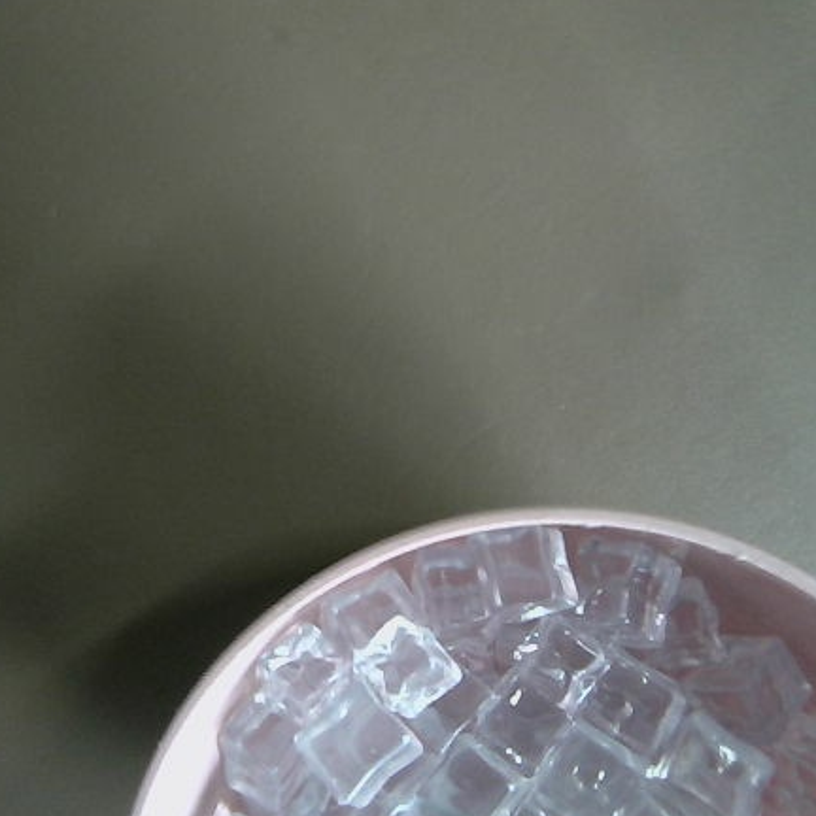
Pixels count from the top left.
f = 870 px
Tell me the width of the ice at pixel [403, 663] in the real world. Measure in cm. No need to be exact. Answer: Close to 2 centimetres.
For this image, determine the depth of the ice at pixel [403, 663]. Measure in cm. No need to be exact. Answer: The camera is 23 centimetres from the ice at pixel [403, 663].
